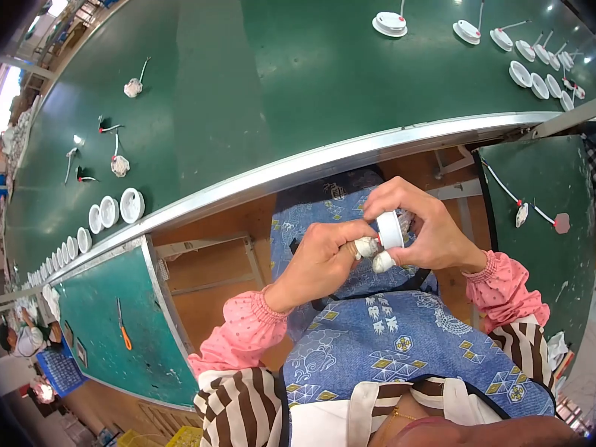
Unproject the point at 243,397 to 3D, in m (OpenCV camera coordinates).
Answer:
(-0.067, 0.204, 0.208)

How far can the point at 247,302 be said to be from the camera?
27.1 cm

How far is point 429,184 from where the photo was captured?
3.184 ft

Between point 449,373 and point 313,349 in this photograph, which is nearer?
point 449,373

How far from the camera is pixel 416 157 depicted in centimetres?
90.9

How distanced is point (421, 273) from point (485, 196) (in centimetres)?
20.0

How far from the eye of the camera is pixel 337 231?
0.765 ft

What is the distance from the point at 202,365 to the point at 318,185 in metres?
0.480

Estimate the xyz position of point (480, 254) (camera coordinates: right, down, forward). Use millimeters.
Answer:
(229, 38, 218)

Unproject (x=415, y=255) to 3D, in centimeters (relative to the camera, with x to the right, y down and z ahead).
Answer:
(12.7, 3.5, 22.4)

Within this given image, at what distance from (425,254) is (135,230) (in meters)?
0.511

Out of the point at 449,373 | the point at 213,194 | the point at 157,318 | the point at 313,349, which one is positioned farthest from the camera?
the point at 157,318

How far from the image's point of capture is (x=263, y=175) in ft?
1.119

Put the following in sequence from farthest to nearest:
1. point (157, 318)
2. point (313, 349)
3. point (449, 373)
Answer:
point (157, 318) → point (313, 349) → point (449, 373)

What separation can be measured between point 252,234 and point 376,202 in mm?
939

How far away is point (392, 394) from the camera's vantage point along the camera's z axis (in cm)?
15.6

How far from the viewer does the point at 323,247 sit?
0.757 ft

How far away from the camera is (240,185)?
35.3 centimetres

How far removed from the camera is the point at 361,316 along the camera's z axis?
0.925 feet

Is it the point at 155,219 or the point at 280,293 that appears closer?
the point at 280,293

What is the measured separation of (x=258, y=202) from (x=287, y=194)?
22.75 inches

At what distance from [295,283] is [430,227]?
0.157 metres
